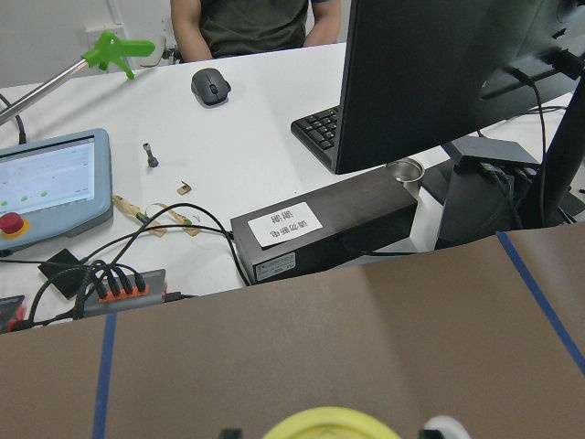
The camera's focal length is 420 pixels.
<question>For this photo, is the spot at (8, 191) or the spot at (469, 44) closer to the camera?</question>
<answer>The spot at (469, 44), it seems.</answer>
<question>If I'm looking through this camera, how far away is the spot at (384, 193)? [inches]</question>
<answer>I'd say 21.6 inches.</answer>
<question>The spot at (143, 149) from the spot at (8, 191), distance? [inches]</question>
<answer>It comes to 8.3 inches.</answer>
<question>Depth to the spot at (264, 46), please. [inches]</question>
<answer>I'd say 47.7 inches.</answer>
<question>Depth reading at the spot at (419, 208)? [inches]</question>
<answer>Its depth is about 24.3 inches.</answer>
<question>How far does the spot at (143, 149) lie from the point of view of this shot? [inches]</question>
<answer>Close to 29.1 inches.</answer>
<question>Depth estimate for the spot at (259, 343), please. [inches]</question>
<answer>I'd say 14.8 inches.</answer>
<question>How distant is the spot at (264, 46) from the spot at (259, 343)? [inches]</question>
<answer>Roughly 40.6 inches in a straight line.</answer>
